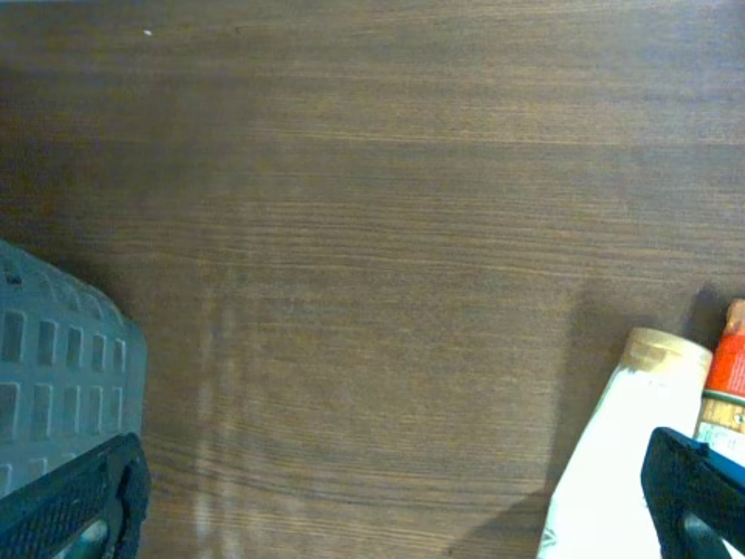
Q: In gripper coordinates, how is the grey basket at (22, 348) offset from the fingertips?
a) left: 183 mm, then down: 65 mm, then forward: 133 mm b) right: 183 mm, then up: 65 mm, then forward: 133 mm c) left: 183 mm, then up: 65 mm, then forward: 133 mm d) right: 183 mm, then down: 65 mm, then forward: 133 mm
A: a)
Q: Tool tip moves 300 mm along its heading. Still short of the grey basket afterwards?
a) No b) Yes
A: a)
